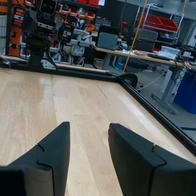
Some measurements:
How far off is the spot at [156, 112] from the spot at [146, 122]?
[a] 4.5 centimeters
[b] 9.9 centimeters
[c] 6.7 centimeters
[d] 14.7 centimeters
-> c
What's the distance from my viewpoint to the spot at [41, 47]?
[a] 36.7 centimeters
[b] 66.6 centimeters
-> b
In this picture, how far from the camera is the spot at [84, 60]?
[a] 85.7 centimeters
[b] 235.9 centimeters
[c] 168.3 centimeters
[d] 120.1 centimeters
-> b
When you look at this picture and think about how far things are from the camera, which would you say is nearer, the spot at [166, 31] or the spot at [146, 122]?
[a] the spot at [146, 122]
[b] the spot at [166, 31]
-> a
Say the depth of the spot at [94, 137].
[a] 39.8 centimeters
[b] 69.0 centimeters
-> a
